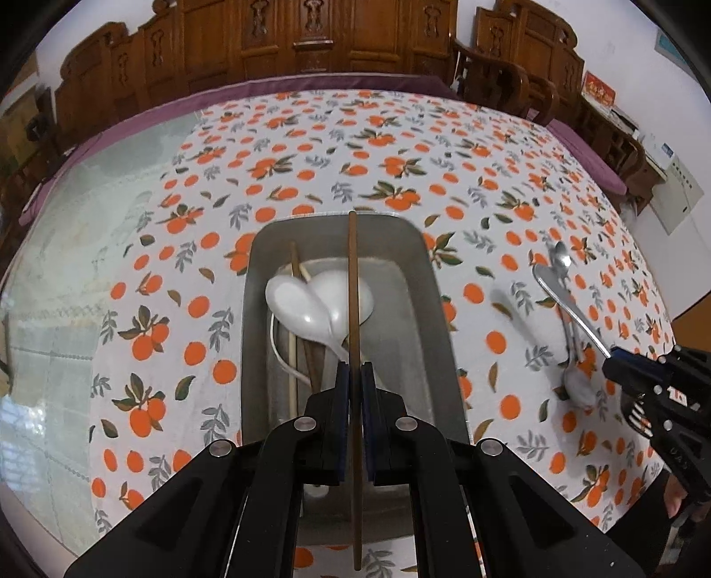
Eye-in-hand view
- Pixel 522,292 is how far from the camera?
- 0.238m
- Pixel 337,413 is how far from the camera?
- 0.087m
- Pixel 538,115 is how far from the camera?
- 0.552m
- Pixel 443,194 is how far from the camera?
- 0.294m
